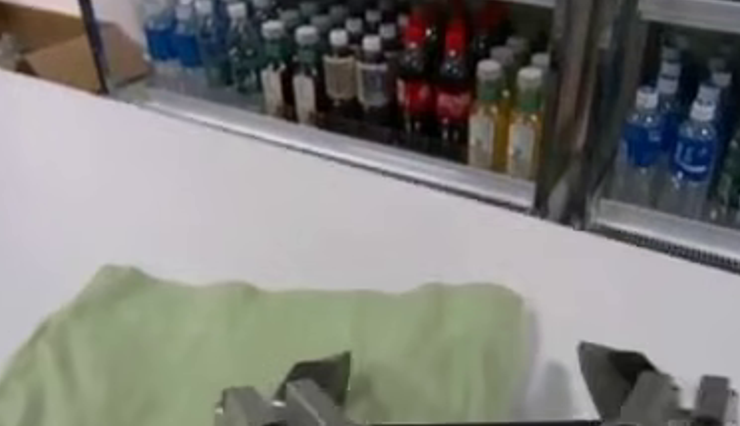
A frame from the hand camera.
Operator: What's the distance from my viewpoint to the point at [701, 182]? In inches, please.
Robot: around 36.6 in
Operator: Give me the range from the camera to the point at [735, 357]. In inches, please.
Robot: around 8.8 in
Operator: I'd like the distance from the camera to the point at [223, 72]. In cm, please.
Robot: around 134.8 cm
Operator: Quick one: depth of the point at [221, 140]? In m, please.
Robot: around 0.378 m
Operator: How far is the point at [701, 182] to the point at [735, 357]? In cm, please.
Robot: around 80.1 cm
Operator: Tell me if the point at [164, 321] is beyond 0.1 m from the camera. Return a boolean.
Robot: true
